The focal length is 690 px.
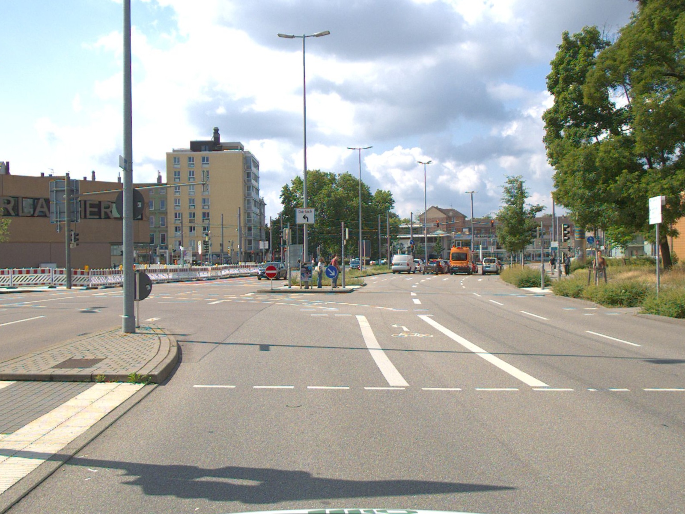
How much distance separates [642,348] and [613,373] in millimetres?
3468

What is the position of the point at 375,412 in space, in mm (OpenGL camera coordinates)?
(345, -1545, -7212)

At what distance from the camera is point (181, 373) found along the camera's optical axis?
31.3 feet

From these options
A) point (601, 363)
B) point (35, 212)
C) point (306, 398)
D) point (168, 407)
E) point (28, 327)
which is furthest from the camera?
point (35, 212)

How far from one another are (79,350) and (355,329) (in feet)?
22.7

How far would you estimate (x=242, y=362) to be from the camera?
1057 cm

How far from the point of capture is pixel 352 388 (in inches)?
334

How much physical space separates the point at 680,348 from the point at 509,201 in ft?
112

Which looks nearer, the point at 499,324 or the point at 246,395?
the point at 246,395

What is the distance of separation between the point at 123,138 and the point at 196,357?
4.63 meters

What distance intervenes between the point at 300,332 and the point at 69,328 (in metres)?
5.24

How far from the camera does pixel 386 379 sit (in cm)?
932

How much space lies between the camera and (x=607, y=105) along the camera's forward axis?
4324cm

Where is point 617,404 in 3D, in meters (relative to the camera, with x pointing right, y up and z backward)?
(3.05, -1.56, -7.77)

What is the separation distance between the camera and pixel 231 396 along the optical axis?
7.93 meters

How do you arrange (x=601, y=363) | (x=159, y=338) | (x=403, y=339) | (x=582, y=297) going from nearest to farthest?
(x=601, y=363), (x=159, y=338), (x=403, y=339), (x=582, y=297)

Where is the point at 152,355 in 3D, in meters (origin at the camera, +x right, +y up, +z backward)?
(-2.84, -1.40, -10.29)

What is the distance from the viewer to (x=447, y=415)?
23.1 feet

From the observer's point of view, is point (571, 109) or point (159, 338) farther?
point (571, 109)

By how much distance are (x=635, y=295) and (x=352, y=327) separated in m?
12.5

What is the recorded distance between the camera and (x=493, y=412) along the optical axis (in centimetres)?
726

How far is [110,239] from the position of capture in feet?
182

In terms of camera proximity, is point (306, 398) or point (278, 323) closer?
point (306, 398)
